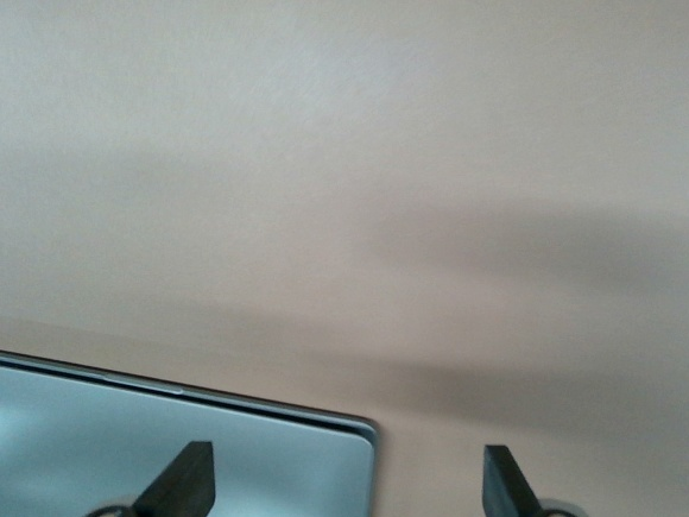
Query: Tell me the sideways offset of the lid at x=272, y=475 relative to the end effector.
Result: left: 59 mm
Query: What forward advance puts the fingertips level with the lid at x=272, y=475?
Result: 121 mm
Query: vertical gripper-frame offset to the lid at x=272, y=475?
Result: down: 75 mm
